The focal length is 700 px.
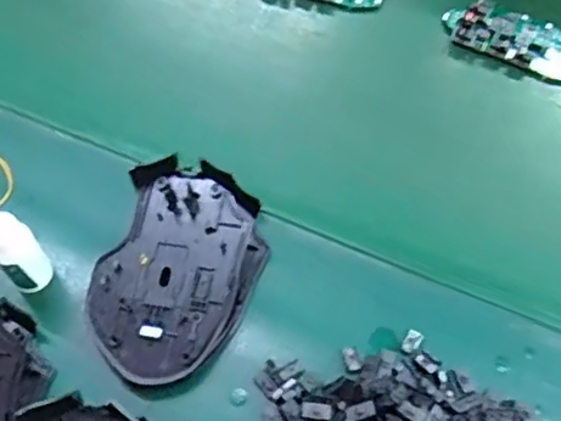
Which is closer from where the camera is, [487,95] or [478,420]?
[478,420]

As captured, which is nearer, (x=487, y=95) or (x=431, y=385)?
(x=431, y=385)

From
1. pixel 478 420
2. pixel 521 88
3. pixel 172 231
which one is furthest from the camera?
pixel 521 88

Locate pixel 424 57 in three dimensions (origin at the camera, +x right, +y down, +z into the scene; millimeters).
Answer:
(99, -106, 486)

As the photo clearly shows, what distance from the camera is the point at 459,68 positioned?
0.48m

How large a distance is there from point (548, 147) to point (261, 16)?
0.707 ft

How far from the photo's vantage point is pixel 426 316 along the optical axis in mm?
378

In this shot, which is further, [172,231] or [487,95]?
[487,95]

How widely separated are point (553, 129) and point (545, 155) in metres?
0.02

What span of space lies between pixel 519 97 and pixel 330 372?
0.766ft

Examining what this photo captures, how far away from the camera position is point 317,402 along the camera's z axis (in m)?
0.34

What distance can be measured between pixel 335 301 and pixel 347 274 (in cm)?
2.0

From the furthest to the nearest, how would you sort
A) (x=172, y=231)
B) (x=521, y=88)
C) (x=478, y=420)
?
(x=521, y=88) → (x=172, y=231) → (x=478, y=420)

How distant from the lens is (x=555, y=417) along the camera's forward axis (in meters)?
0.34

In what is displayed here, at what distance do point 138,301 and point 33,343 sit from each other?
0.195 ft

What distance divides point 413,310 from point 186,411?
0.13 metres

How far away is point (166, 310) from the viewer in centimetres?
36.0

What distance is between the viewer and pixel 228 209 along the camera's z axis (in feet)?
1.24

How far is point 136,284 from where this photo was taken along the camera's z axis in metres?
0.36

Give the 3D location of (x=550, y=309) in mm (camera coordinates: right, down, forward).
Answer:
(148, 54, 385)

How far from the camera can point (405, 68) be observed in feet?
1.58

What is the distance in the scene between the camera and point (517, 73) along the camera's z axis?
1.550 feet

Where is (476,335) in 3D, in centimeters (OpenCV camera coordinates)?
(10.4, 6.6, 37.2)
